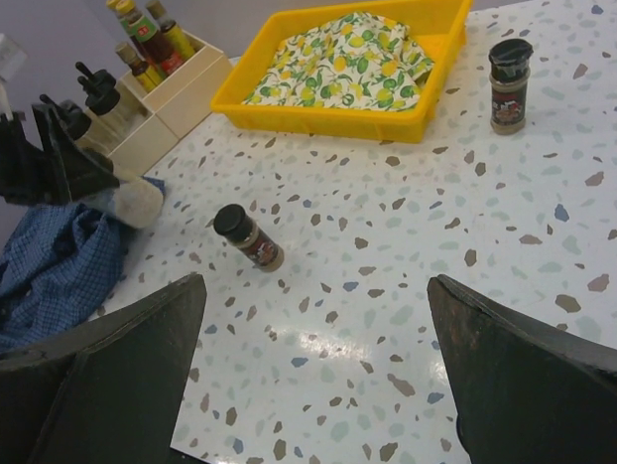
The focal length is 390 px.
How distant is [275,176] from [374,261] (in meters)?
0.225

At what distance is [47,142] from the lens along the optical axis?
0.389m

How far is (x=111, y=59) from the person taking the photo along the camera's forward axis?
937mm

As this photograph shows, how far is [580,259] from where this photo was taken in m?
0.369

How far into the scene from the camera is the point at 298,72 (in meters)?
0.672

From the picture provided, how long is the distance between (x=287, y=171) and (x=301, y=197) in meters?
0.061

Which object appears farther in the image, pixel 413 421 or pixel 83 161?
pixel 83 161

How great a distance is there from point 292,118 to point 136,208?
25.8cm

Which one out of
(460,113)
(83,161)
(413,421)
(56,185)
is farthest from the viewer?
(460,113)

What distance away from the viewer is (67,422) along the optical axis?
7.1 centimetres

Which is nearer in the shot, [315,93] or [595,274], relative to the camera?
[595,274]

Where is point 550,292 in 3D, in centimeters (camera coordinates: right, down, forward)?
(23.2, 5.8, 36.5)

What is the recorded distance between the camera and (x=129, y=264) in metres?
0.630

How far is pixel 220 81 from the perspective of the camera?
73.6 centimetres

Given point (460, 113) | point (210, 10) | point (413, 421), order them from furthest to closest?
point (210, 10) > point (460, 113) > point (413, 421)

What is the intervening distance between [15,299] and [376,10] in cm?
76.7

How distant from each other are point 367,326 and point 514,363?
348 millimetres

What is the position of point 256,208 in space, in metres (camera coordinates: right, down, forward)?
(-0.077, -0.035, 0.580)

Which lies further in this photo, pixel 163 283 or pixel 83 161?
pixel 163 283

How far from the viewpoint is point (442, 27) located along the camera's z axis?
59.7 cm

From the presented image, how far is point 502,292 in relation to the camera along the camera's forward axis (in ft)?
1.257

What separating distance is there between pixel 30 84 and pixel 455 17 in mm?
798

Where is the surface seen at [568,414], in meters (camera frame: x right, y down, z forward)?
(0.044, 0.031, 0.064)
